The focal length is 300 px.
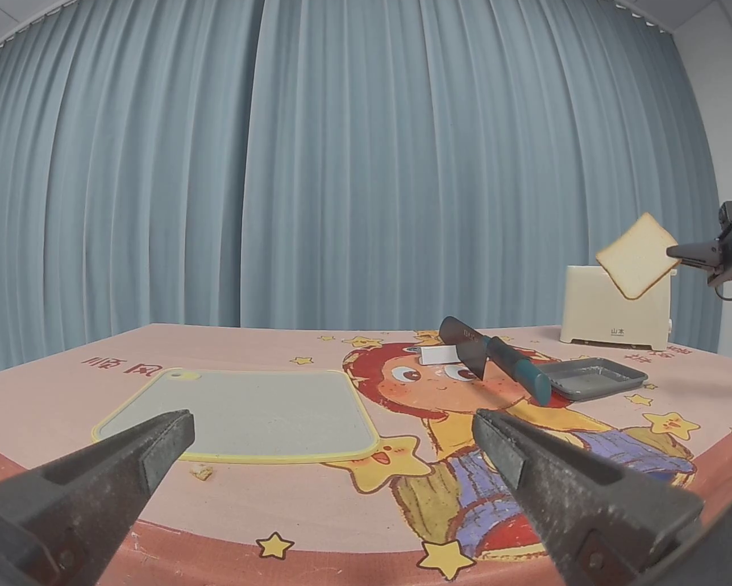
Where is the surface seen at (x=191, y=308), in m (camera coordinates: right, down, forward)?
(-0.725, 0.074, 1.107)

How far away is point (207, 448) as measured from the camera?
0.205 m

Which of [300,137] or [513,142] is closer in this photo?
[300,137]

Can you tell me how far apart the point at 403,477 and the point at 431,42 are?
1618 millimetres

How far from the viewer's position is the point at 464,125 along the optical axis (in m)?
1.169

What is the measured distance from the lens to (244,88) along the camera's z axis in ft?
3.419

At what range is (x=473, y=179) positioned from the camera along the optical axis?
3.908ft

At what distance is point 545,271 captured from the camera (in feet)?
4.167

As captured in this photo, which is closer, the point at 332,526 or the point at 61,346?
the point at 332,526

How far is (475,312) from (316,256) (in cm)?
70.8

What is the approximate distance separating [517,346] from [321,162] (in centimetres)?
97.7

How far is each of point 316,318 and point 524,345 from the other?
806mm

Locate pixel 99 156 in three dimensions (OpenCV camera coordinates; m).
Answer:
(-1.304, -0.670, 1.000)

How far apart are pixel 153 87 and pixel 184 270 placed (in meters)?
0.958

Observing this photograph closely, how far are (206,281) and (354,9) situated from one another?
1478 mm

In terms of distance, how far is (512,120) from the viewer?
1183 millimetres

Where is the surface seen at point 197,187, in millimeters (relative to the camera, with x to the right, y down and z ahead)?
(-698, -442, 1061)

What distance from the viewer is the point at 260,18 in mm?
1029

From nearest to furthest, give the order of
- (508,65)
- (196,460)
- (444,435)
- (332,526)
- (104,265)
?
(332,526), (196,460), (444,435), (104,265), (508,65)

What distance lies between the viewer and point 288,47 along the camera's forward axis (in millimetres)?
1062

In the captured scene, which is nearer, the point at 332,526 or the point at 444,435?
the point at 332,526

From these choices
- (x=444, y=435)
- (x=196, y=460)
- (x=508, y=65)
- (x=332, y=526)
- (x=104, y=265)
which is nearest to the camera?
(x=332, y=526)

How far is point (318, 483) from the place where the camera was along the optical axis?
18.6cm
